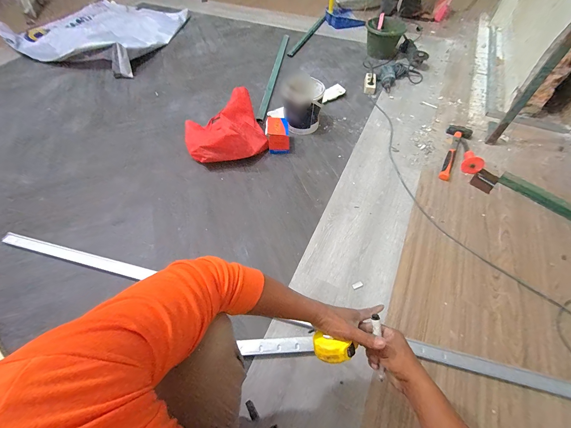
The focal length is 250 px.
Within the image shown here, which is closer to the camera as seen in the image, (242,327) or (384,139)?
(242,327)

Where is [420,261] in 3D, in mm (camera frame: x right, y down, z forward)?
(452, 159, 831)

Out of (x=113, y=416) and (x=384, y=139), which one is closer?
(x=113, y=416)

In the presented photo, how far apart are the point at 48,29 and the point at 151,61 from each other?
104.0 cm

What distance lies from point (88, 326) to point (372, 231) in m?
0.841

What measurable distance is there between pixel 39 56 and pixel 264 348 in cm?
240.2

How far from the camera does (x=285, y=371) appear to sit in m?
0.673

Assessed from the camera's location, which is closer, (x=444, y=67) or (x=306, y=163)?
(x=306, y=163)

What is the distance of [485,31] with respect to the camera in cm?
173.0

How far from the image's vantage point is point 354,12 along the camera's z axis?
1920mm

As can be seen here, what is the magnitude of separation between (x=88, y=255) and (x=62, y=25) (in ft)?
6.785

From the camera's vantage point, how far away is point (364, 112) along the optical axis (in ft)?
4.210

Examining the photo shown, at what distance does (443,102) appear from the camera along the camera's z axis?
1316 millimetres

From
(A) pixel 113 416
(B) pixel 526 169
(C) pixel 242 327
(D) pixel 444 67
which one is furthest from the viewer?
(D) pixel 444 67

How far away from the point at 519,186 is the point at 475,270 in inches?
17.30

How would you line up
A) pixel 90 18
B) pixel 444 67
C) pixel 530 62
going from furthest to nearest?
1. pixel 90 18
2. pixel 444 67
3. pixel 530 62

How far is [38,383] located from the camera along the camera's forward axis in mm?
175

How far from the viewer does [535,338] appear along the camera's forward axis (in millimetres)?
701

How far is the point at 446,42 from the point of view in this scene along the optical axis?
1671 mm

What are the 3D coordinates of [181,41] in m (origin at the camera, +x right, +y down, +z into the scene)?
(-0.730, -1.214, 1.743)

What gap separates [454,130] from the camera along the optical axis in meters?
1.147

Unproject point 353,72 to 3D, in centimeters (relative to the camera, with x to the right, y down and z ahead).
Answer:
(40.9, -85.8, 149.9)

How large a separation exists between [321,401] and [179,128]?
1.289 meters
